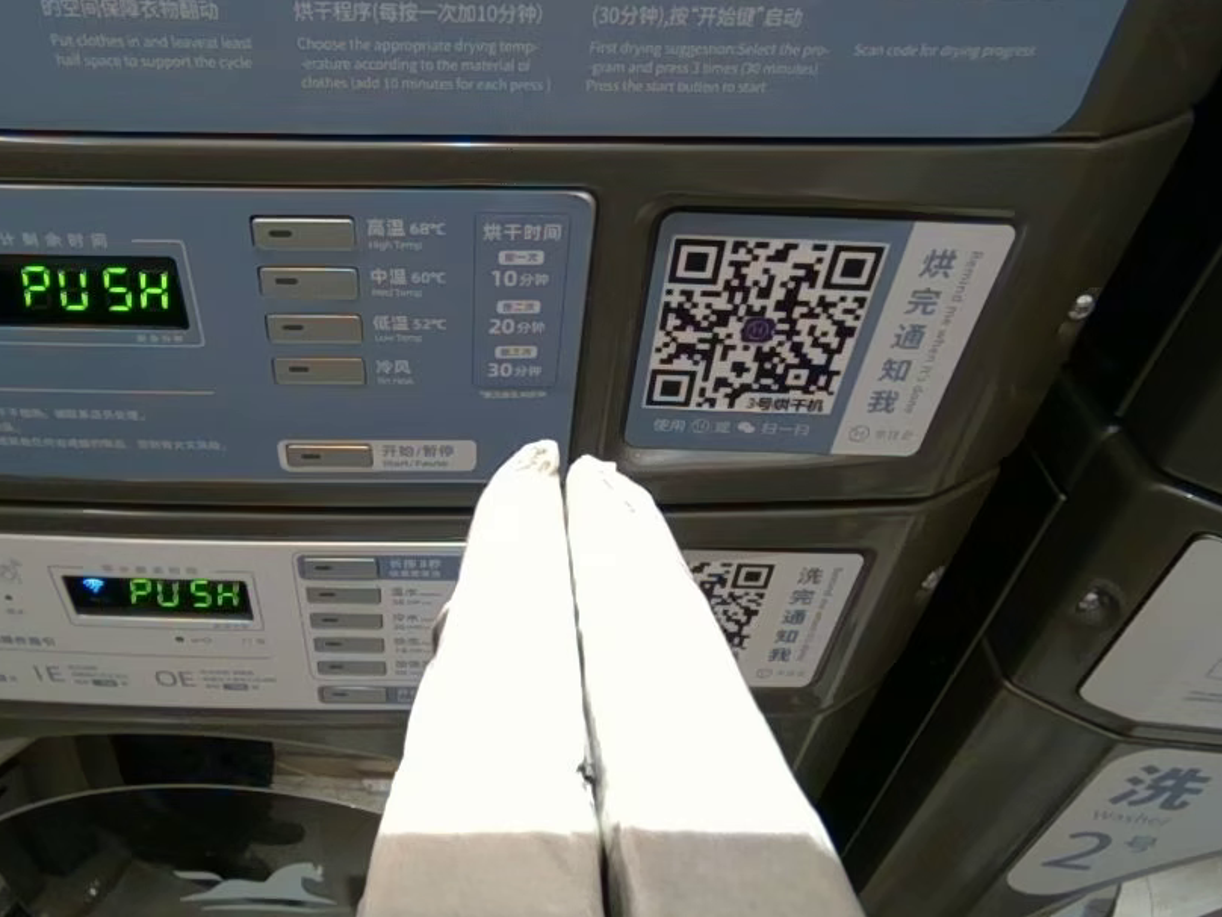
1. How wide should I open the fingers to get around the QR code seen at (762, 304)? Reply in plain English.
Roughly 0.061 meters.
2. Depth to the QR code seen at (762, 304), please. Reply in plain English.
About 0.290 meters.
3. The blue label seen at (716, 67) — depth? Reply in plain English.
Approximately 0.234 meters.
